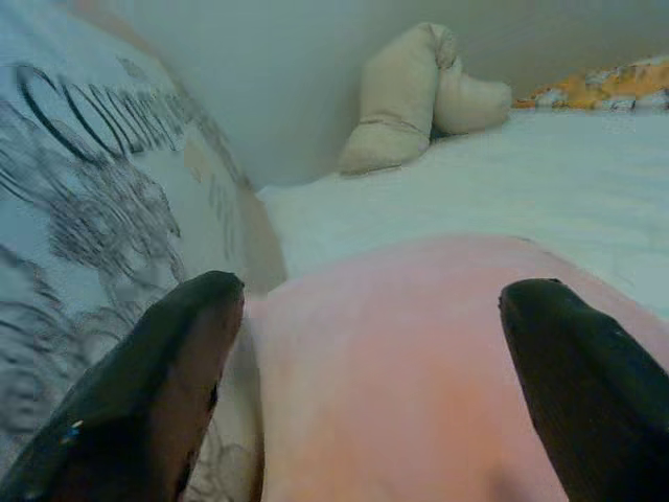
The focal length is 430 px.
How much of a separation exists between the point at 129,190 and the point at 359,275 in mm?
156

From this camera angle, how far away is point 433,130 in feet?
3.683

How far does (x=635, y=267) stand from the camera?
1.408ft

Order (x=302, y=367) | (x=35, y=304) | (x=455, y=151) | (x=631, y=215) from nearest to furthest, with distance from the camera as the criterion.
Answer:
(x=35, y=304), (x=302, y=367), (x=631, y=215), (x=455, y=151)

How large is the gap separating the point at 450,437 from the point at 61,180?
0.192 meters

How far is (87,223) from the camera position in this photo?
0.607 ft

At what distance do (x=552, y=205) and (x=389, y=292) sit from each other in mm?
445

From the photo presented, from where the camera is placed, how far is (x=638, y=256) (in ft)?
1.459

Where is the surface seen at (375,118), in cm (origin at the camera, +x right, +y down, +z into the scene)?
(9.0, -32.8, 104.5)

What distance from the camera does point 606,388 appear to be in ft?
0.213

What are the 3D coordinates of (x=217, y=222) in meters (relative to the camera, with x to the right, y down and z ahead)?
(-0.135, -0.035, 0.480)

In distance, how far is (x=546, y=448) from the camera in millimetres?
85

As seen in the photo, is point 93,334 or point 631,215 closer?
point 93,334

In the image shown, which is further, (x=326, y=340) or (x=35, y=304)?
(x=326, y=340)

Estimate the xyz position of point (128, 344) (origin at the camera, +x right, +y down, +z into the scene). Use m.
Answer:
(-0.034, 0.015, 0.069)

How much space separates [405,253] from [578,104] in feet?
3.175

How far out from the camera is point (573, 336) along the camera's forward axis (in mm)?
74

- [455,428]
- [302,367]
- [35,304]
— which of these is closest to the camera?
[35,304]

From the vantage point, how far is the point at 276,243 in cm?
76.7

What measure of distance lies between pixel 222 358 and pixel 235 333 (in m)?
0.013

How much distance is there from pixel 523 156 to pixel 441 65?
373mm

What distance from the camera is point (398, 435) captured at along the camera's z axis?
168mm

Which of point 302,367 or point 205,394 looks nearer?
point 205,394
